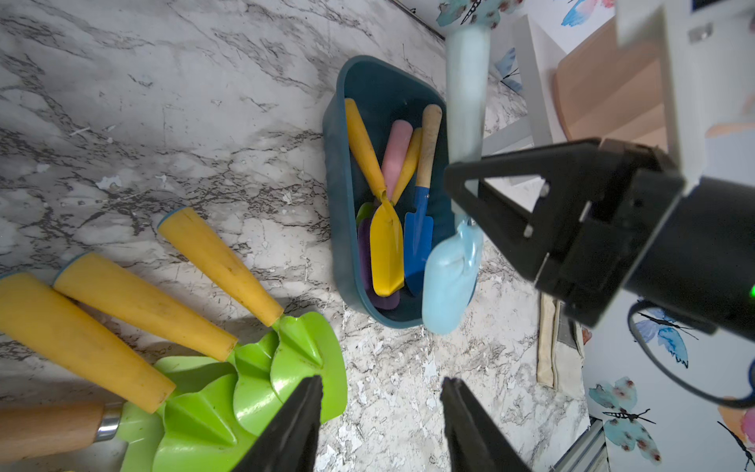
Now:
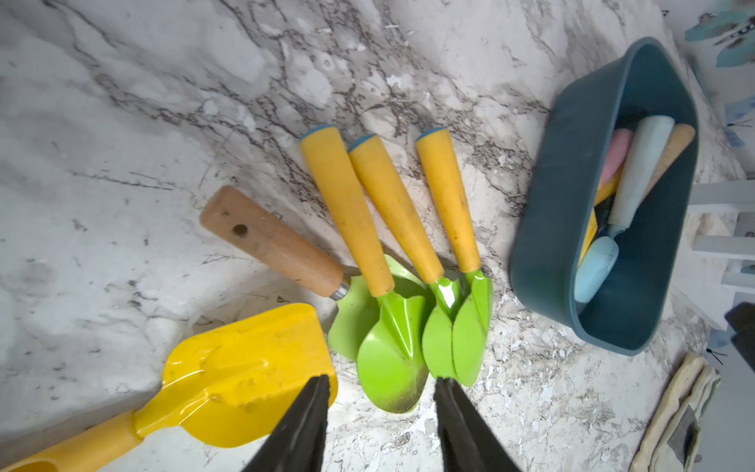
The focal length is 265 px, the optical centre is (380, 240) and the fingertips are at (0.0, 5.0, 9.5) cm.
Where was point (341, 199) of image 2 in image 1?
[51, 345]
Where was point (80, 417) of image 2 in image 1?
out of view
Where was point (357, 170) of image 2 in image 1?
[73, 298]
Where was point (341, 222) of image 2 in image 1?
[65, 365]
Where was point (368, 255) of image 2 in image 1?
[118, 380]
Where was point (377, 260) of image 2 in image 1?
[134, 378]
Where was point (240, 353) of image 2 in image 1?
out of view
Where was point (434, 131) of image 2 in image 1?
[170, 216]
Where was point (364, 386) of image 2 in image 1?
out of view
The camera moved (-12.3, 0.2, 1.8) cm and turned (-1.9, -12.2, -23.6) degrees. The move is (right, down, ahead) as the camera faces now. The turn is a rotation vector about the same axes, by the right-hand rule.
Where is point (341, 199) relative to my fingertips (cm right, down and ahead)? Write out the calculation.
Match in image 1: (51, 345)
Lens distortion: small
With the camera's turn undone = (51, 345) rotated by (1.9, 12.2, 23.6) degrees = (157, 214)
Disparity in x = 157 - 341 = -184 px
Pixels from centre = 157 - 380 = -223 px
Depth = (focal length * move right - pixels from centre * move ahead) / disparity = (265 * (-12.3) - (-223) * 1.8) / (-184) = (-3259.5 - (-401.4)) / (-184) = -2858.1 / (-184) = 15.5 cm
Right of the camera ~ -2.3 cm
Down from the camera ~ -2.2 cm
Offset = (right, down, depth) - fingertips = (-2.3, -2.2, 15.5) - (0.0, 5.0, 9.5) = (-2.3, -7.2, 6.0) cm
Between the fingers? no
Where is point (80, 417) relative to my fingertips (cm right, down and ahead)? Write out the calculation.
Match in image 1: out of view, so can't triangulate
Estimated depth ~ 13.4 cm
Right of the camera ~ -15.3 cm
Down from the camera ~ 8.4 cm
Offset = (right, down, depth) - fingertips = (-15.3, 8.4, 13.4) - (0.0, 5.0, 9.5) = (-15.3, 3.4, 3.9) cm
Between the fingers? no
